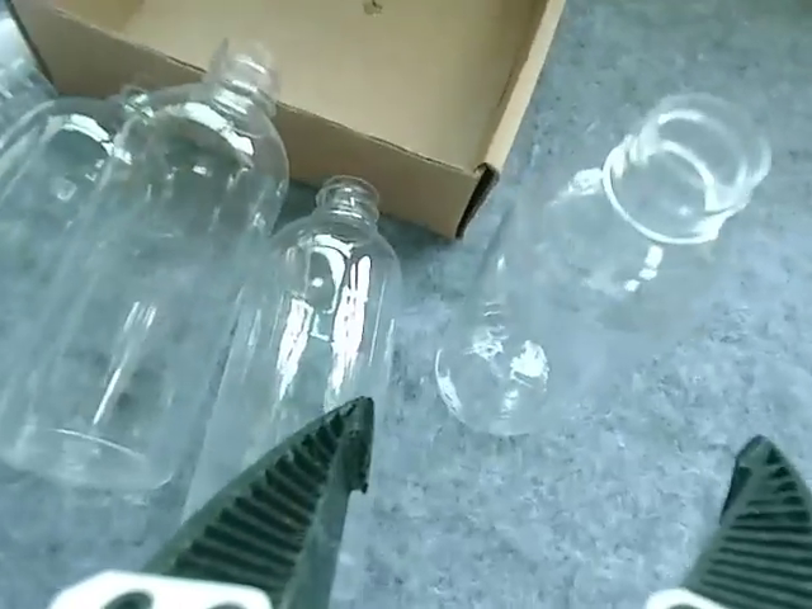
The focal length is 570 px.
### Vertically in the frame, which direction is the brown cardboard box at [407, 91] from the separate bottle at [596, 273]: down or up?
up

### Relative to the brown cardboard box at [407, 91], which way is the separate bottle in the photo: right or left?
right

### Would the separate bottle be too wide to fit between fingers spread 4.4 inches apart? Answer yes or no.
no

